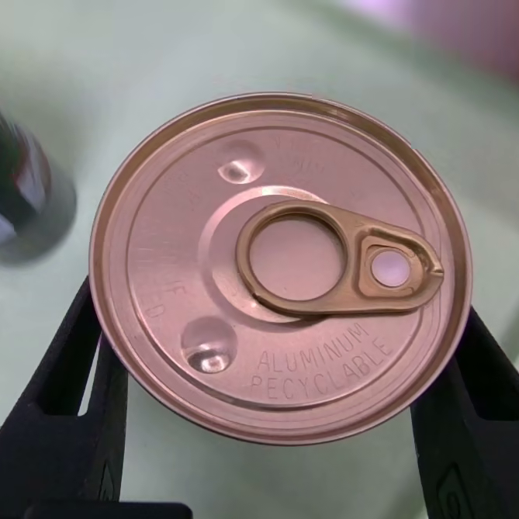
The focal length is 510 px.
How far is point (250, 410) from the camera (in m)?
0.08
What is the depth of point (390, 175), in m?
0.10
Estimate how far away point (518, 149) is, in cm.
18.8
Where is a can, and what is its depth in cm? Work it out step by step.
Position in the image: (279, 276)
Edge pixels: (91, 269), (471, 269)
Apparent span = 471 - 91 = 380 px
Actual span: about 7.0 cm
Depth = focal length * actual span / apparent span = 510 * 7.0 / 380 = 9.4 cm
